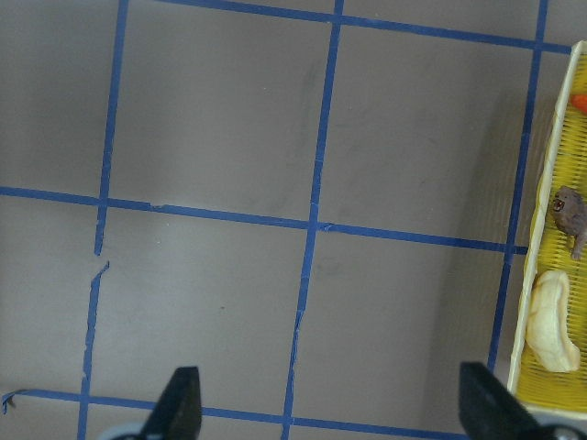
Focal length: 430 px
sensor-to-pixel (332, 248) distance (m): 0.500
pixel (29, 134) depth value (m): 0.487
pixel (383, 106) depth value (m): 0.493
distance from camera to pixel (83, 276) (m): 0.497
